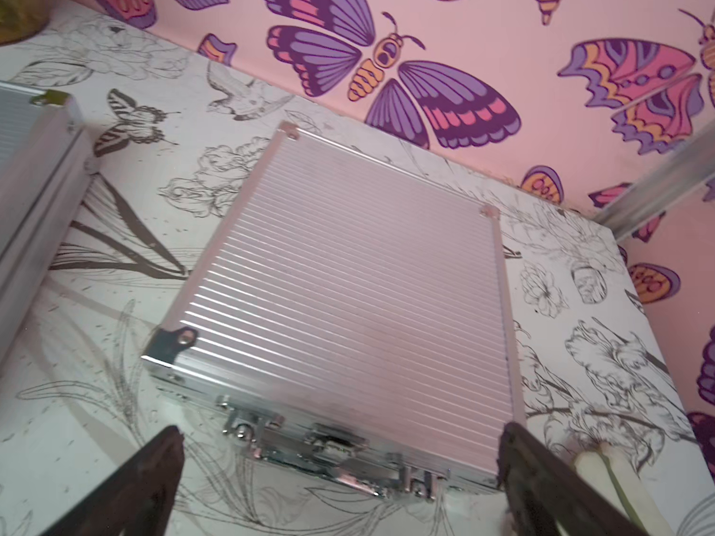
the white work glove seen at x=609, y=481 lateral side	right
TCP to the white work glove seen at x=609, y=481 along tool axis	0.08 m
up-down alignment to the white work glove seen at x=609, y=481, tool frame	0.15 m down
